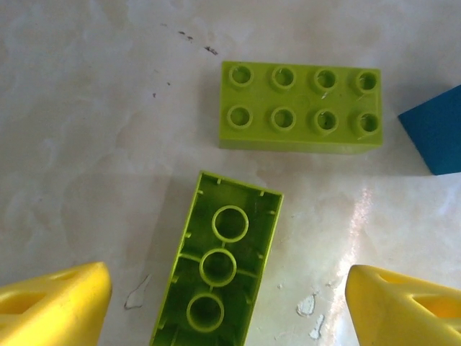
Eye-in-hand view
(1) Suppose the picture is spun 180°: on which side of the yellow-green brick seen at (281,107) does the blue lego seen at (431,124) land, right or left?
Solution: left
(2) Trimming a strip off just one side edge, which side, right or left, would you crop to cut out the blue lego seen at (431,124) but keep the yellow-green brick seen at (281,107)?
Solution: right
